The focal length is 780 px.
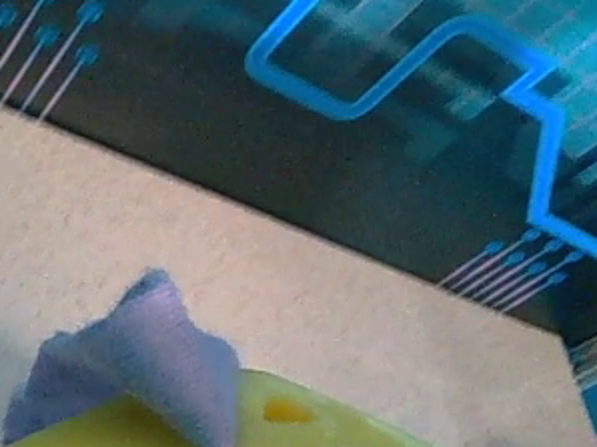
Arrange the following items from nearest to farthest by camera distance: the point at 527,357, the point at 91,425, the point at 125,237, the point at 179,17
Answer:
the point at 91,425
the point at 179,17
the point at 125,237
the point at 527,357

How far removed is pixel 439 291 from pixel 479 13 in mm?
391

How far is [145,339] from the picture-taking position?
7.2cm

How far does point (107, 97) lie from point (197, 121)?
0.275 ft

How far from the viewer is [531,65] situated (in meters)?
0.683

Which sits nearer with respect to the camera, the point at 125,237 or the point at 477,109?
the point at 125,237

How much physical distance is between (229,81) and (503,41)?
9.11 inches

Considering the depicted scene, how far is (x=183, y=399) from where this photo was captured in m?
0.074

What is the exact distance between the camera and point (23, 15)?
0.577m

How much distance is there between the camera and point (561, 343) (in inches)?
41.66

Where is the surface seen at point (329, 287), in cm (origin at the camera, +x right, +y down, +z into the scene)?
(2.9, 6.2, 80.5)

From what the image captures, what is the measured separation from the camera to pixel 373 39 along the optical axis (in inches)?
25.14

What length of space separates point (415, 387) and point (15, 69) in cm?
49.2

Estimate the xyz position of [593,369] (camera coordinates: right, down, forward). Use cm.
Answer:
(37.1, 18.2, 106.3)

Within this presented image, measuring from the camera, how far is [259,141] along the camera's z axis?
0.719 m

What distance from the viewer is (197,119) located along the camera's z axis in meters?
0.687

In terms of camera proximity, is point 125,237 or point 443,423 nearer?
point 125,237

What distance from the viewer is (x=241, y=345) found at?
683 mm

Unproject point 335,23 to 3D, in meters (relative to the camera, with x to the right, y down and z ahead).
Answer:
(0.029, -0.162, 0.622)

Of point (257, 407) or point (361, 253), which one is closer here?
point (257, 407)

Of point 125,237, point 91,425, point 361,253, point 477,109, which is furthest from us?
point 361,253

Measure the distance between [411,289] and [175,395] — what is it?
2.751 feet
